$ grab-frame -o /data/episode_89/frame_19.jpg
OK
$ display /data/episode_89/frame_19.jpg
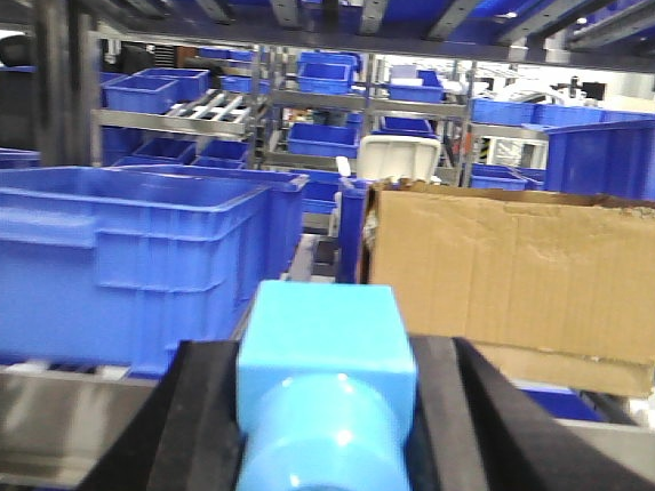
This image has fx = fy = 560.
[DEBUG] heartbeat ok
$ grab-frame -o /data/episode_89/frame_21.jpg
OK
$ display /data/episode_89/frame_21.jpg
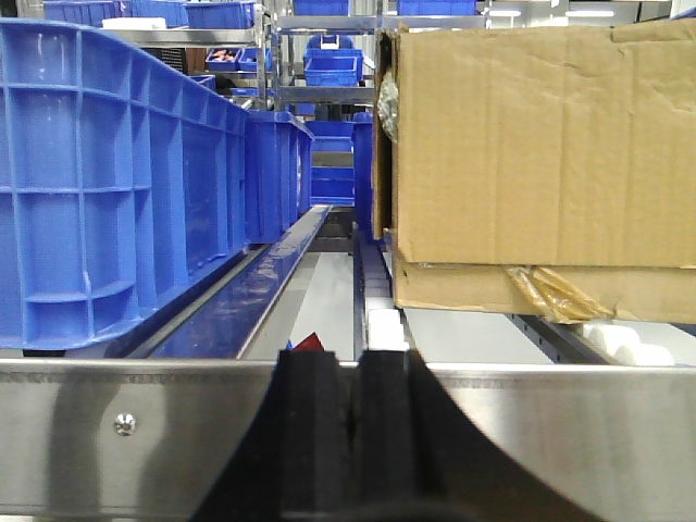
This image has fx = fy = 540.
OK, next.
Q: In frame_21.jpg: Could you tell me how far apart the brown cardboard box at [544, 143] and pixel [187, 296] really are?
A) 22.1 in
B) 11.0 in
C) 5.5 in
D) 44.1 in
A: B)
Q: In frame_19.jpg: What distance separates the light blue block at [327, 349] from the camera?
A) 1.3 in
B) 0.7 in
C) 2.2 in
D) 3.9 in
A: D)
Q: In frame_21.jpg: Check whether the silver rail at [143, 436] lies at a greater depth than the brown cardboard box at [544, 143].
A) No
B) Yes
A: A)
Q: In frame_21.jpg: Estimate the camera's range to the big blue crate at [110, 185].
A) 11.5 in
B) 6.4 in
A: A)
